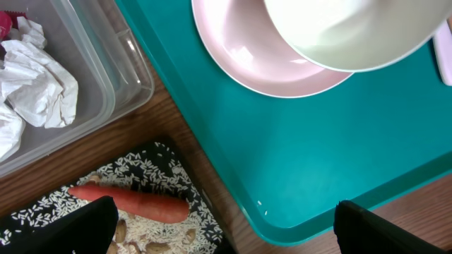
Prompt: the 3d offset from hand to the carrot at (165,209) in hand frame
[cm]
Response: left by 6.5cm / down by 11.5cm / forward by 11.1cm

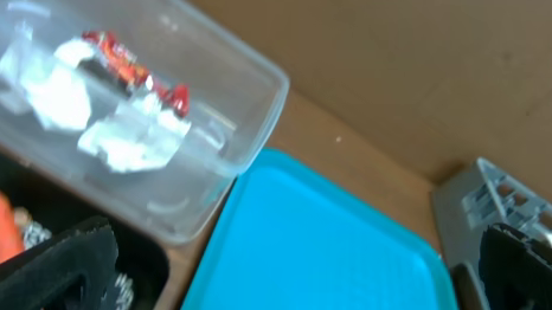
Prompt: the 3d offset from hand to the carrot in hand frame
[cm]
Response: left by 18.0cm / down by 10.3cm / forward by 10.0cm

